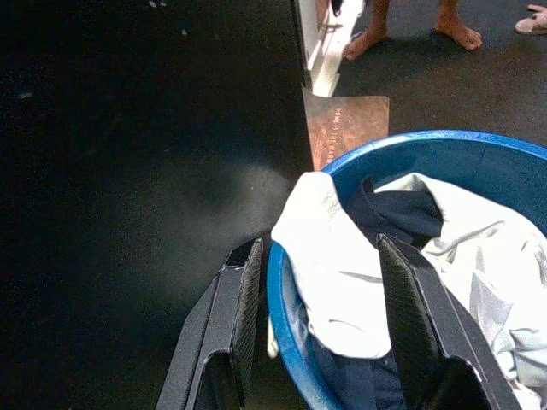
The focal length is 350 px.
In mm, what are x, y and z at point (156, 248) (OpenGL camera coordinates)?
(-67, -25, -195)

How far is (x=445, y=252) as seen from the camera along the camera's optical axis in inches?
14.12

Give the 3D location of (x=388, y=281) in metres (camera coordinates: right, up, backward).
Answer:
(0.032, -0.022, -0.101)

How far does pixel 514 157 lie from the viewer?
12.90 inches

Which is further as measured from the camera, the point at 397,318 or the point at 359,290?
the point at 359,290

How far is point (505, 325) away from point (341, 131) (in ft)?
2.873

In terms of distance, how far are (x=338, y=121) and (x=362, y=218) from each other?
0.840 meters

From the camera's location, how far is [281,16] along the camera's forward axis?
0.342 m

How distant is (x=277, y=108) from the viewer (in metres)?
0.350

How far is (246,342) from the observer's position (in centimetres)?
8.0

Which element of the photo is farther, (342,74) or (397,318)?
(342,74)

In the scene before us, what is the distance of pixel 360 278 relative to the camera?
1.180 ft

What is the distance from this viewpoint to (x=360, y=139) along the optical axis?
108.4 centimetres

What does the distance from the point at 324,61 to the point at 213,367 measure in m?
1.454

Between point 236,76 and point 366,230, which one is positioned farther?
point 366,230

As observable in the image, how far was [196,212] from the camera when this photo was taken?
0.760 feet

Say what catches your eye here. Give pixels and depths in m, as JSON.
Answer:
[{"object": "white sleeve", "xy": [328, 264], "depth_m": 0.352}]

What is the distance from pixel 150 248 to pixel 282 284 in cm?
12.8
